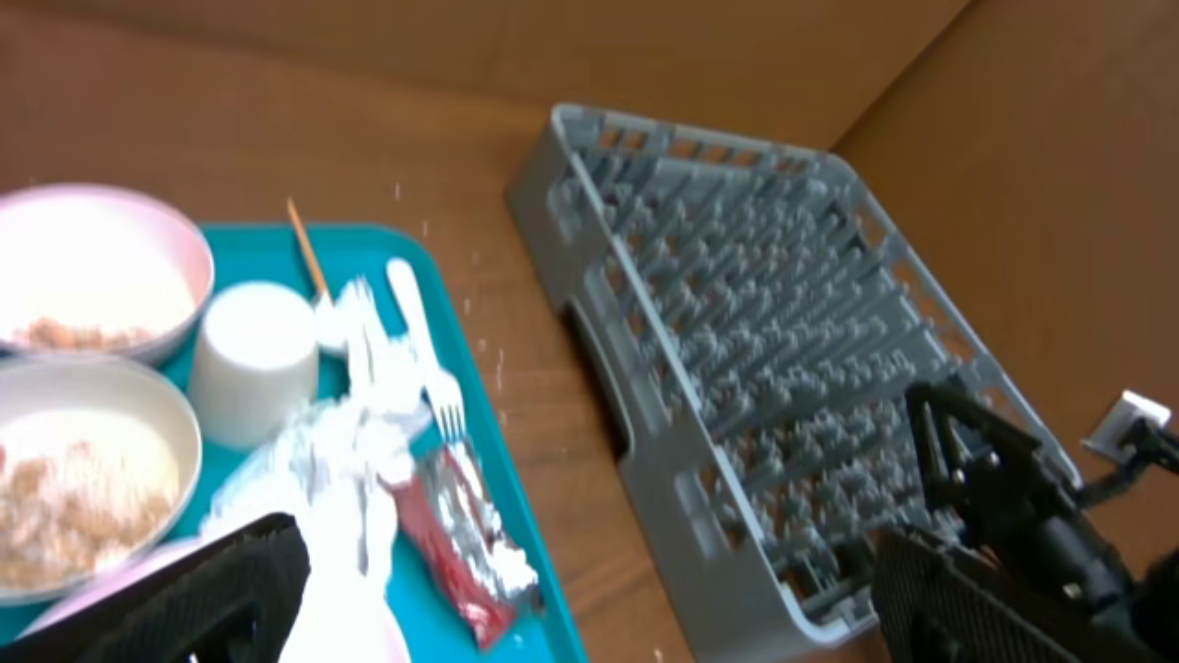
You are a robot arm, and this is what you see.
Which one is less deep in the scene, the teal tray at (255, 249) or the smooth bowl at (104, 251)? The smooth bowl
The cup at (255, 360) — real length? 10.0 cm
From this vantage point, how far off is the cup at (255, 360)? 31.2 cm
Taking depth into account, what's the distance between the teal tray at (255, 249) and the smooth bowl at (104, 251)? 9.1 cm
